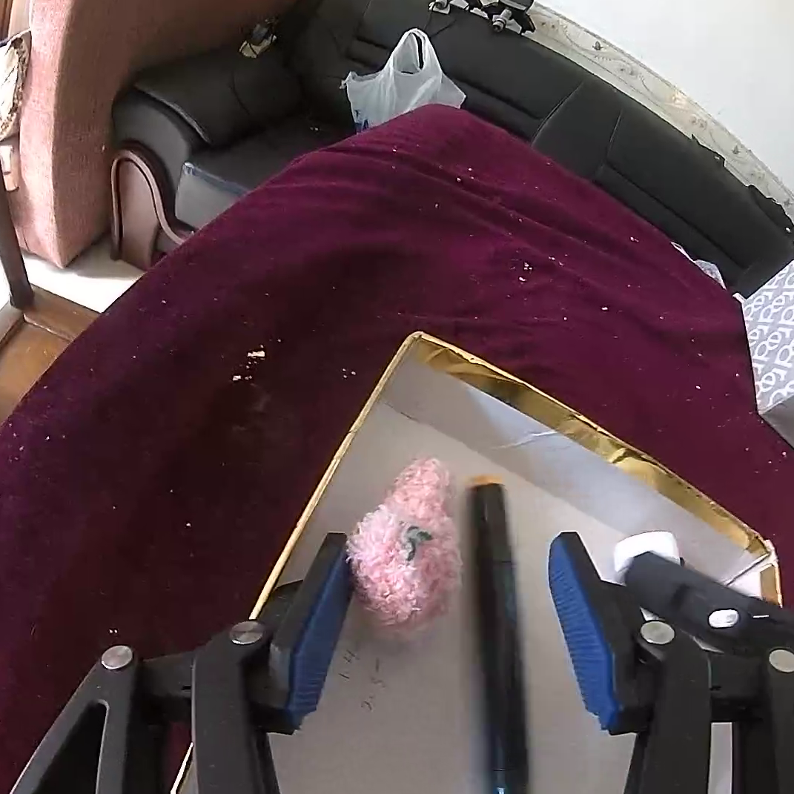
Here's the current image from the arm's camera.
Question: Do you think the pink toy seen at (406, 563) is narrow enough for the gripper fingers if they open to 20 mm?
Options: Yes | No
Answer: No

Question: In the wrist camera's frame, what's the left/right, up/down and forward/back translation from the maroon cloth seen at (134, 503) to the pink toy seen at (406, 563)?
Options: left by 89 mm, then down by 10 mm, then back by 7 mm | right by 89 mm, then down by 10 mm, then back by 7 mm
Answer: right by 89 mm, then down by 10 mm, then back by 7 mm

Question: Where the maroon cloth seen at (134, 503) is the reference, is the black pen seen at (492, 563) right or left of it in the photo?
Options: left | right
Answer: right

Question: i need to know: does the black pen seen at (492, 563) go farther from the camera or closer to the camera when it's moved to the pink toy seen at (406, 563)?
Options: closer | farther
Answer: closer

